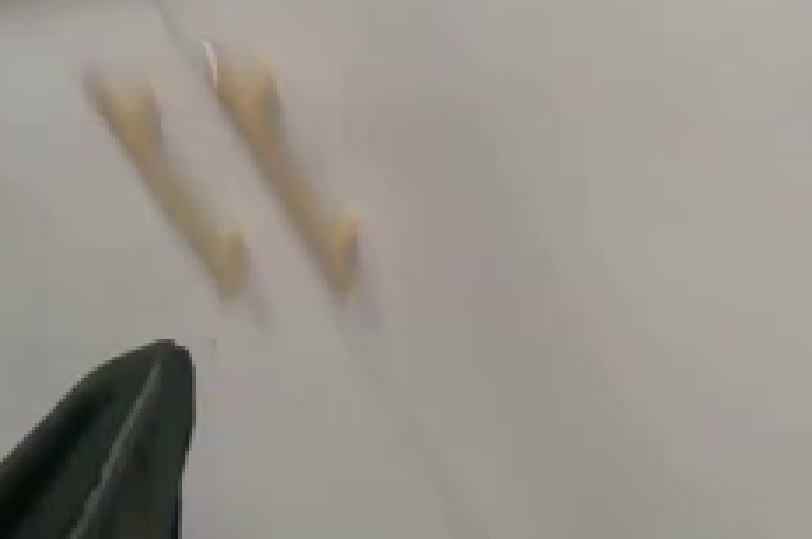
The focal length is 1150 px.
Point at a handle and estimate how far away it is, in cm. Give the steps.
Pixel: (127, 110)
Endpoints: (115, 86), (241, 279)
Apparent span = √((241 − 115)² + (279 − 86)²) = 230 px
Actual span ≈ 13.3 cm
Depth = focal length × actual span / apparent span = 1150 × 13.3 / 230 = 66.5 cm
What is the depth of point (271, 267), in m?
0.688
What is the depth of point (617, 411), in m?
0.684
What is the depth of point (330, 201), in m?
0.626
